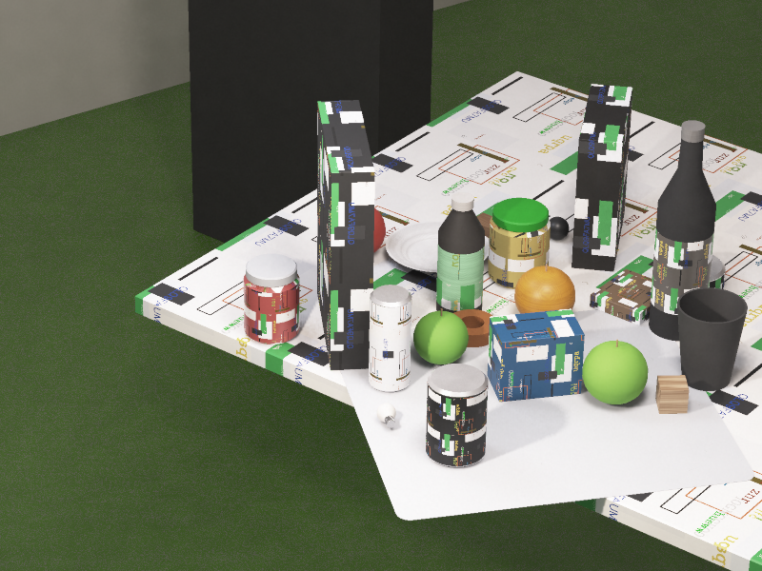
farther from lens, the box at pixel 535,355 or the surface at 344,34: the surface at 344,34
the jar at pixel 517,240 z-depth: 367 cm
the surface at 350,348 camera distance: 352 cm
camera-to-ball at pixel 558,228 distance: 382 cm
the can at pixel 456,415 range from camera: 330 cm
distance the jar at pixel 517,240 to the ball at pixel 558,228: 16 cm
